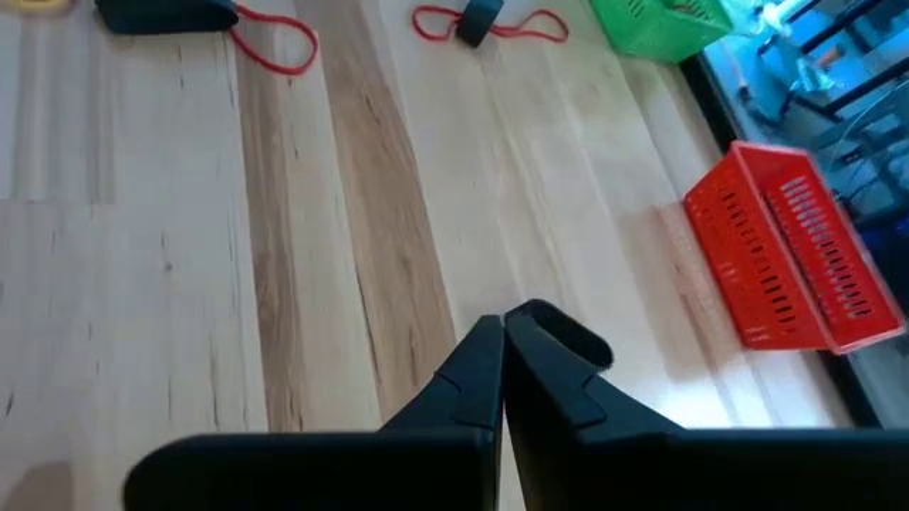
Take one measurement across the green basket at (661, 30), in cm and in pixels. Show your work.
True size: about 10.8 cm
Edge pixels: (605, 31), (729, 31)
Apparent size = 729 - 605 = 124 px
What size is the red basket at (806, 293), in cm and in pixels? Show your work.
True size: about 15.1 cm
Edge pixels: (743, 144), (832, 351)
Apparent size = sqrt((832 - 743)^2 + (351 - 144)^2) = 225 px
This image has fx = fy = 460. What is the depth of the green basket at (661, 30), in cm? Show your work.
Distance = focal length * true size / apparent size = 460 * 10.8 / 124 = 40.1 cm
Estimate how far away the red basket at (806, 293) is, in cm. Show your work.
Distance = focal length * true size / apparent size = 460 * 15.1 / 225 = 30.9 cm
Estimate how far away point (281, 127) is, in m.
0.226
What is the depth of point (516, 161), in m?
0.295
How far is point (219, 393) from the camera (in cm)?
17.0
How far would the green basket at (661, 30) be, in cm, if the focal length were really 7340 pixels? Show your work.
Distance = focal length * true size / apparent size = 7340 * 10.8 / 124 = 639.3 cm
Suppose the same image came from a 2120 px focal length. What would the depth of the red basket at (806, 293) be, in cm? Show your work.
Distance = focal length * true size / apparent size = 2120 * 15.1 / 225 = 142.3 cm
